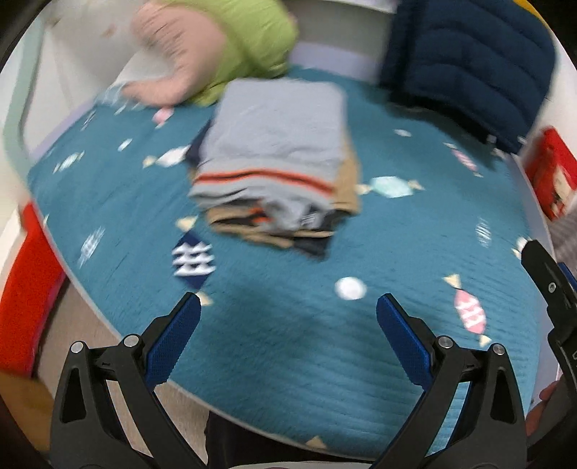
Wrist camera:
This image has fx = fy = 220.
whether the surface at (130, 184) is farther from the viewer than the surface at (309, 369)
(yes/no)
Yes.

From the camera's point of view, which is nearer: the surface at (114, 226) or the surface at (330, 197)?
Going with the surface at (330, 197).

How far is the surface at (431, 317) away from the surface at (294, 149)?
That's roughly 348 millimetres.

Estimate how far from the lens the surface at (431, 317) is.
The depth is 295 millimetres.

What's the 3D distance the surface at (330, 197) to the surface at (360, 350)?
About 220 millimetres, straight-line.

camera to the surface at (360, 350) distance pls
Roughly 272 millimetres.

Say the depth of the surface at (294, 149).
Around 294 millimetres.

